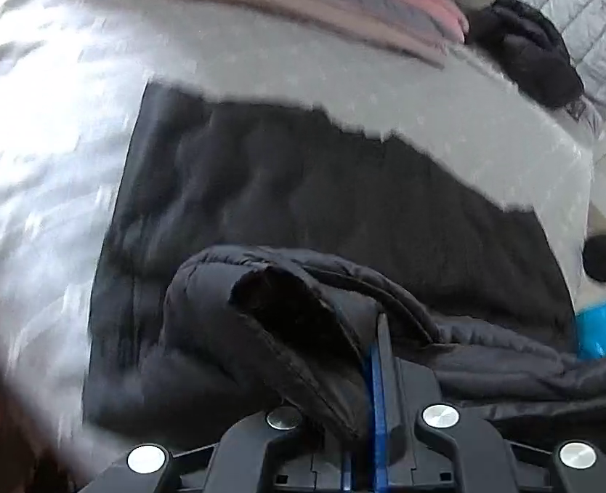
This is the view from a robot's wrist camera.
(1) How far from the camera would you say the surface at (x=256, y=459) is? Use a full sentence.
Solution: In camera coordinates, the surface at (x=256, y=459) has a depth of 6.9cm.
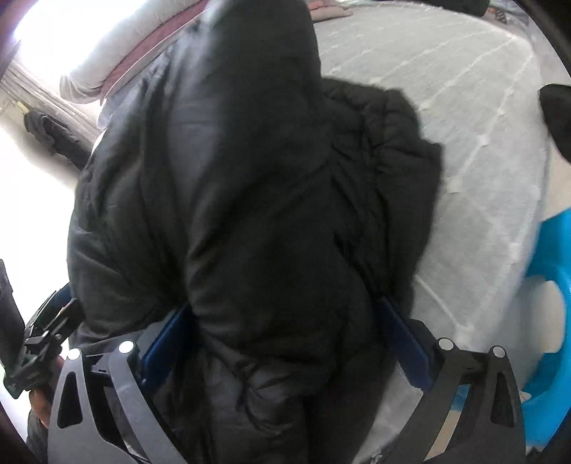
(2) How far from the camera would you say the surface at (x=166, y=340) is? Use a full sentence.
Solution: In camera coordinates, the surface at (x=166, y=340) has a depth of 7.5cm.
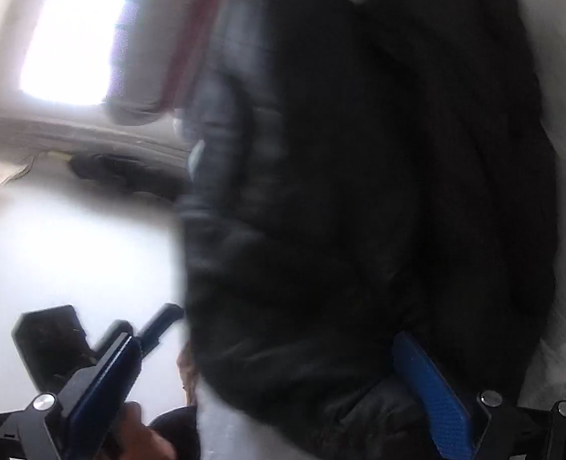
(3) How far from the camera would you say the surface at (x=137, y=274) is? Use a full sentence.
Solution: In camera coordinates, the surface at (x=137, y=274) has a depth of 165.9cm.
